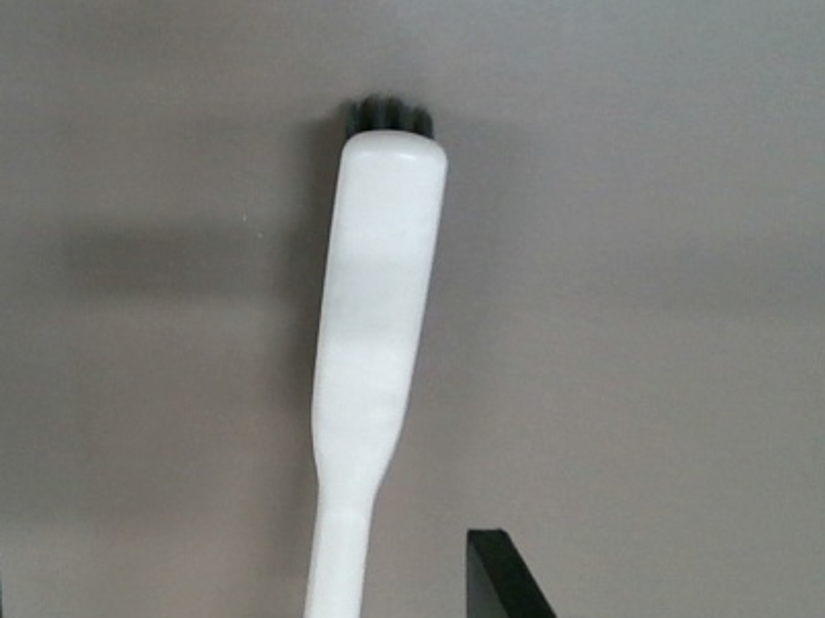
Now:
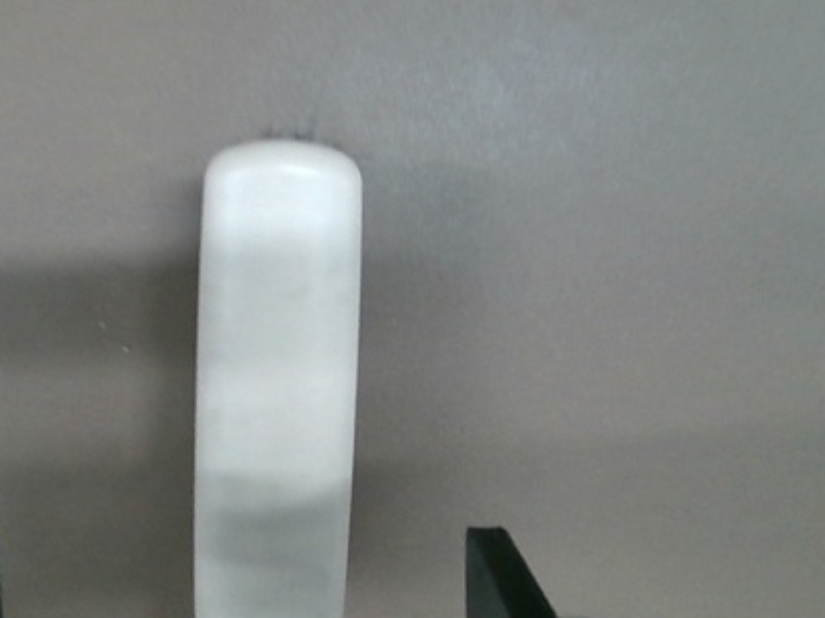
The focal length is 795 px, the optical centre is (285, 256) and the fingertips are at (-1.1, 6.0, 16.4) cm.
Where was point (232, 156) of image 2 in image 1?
[359, 132]
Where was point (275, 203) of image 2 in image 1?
[386, 185]
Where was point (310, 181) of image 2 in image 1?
[411, 165]
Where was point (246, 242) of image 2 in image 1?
[364, 226]
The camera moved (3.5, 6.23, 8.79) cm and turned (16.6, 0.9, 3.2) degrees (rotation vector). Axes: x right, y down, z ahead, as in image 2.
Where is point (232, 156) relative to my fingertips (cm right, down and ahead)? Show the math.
Match in image 1: (359, 132)
Lens distortion: small
Without the rotation = (359, 132) rotated by (-16.6, -0.9, -3.2) degrees = (346, 360)
Parallax in y = 360 − 156 = 204 px
Pixels from centre = 360 − 256 = 104 px
Depth = (focal length × move down − pixels from centre × move ahead) ÷ parallax = (795 × 6.23 − 104 × 8.79) ÷ 204 = (4952.85 − 914.16) ÷ 204 = 4038.69 ÷ 204 = 19.8 cm
Right of the camera = (x − centre x) × depth ÷ focal length = (232 − 285) × 19.8 ÷ 795 = -1.3 cm
Down from the camera = (y − centre y) × depth ÷ focal length = (156 − 256) × 19.8 ÷ 795 = -2.5 cm
Offset = (right, down, depth) − fingertips = (-1.3, -2.5, 19.8) − (-1.1, 6.0, 16.4) = (-0.2, -8.5, 3.4) cm
Would the fingertips close on that exact spot? no
